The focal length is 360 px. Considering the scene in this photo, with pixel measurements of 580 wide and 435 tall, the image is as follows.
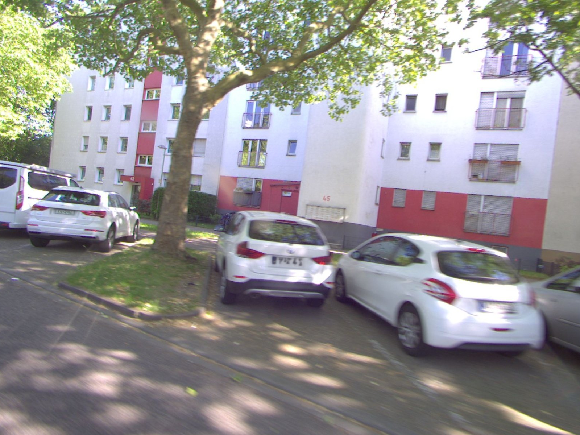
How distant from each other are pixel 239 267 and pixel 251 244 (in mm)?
371

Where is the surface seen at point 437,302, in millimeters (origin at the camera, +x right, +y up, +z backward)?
(1730, -962, -4099)

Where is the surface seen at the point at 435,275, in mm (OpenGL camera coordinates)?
(1786, -683, -4297)

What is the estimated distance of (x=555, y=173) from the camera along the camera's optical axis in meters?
17.8

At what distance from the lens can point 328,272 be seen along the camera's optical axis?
5.57m

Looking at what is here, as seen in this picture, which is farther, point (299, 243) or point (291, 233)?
point (291, 233)

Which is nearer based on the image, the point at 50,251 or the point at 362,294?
the point at 362,294

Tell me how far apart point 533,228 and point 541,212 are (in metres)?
0.85

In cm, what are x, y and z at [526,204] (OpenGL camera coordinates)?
(1246, 63, -1831)

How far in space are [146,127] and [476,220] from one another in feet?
89.8

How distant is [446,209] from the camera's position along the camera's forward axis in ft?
65.9

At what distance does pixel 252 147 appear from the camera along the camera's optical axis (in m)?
30.4

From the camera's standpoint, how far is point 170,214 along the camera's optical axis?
318 inches

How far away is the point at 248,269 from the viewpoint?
5244mm

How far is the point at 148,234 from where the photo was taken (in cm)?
1492

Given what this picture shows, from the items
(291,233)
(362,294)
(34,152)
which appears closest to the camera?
(362,294)

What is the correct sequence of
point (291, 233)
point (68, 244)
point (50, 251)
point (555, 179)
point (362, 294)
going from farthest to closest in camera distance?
1. point (555, 179)
2. point (68, 244)
3. point (50, 251)
4. point (291, 233)
5. point (362, 294)

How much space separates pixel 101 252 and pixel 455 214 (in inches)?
694

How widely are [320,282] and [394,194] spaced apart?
56.6ft

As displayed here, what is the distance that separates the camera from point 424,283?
4346 mm

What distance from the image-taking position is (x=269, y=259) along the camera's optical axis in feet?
17.6

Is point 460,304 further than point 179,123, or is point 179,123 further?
point 179,123

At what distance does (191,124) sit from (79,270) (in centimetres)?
362
